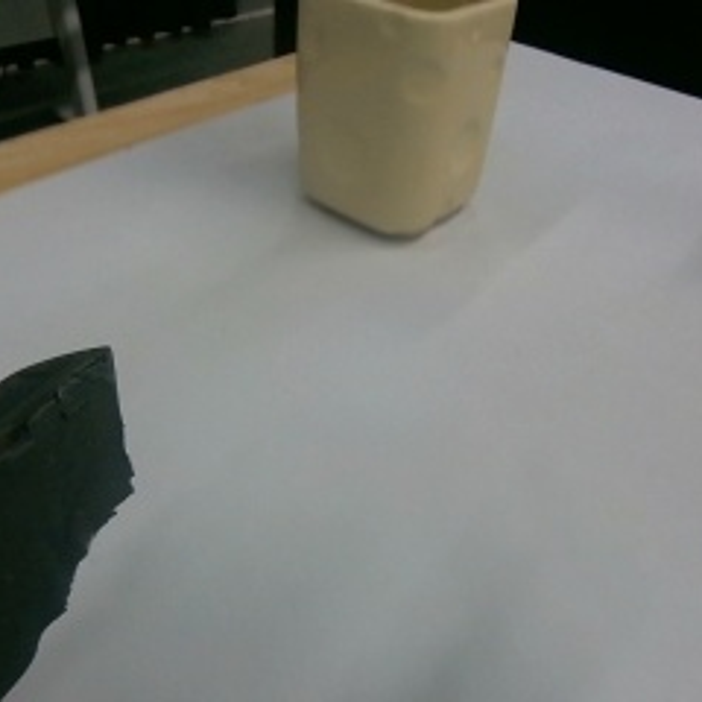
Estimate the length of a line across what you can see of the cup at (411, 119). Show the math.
Physical span ≈ 9.8 cm
Endpoints: (299, 119), (492, 119)
Span in the image = 492 - 299 = 193 px
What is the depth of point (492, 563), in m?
0.201
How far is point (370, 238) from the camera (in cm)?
33.5
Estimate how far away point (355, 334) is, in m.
0.277
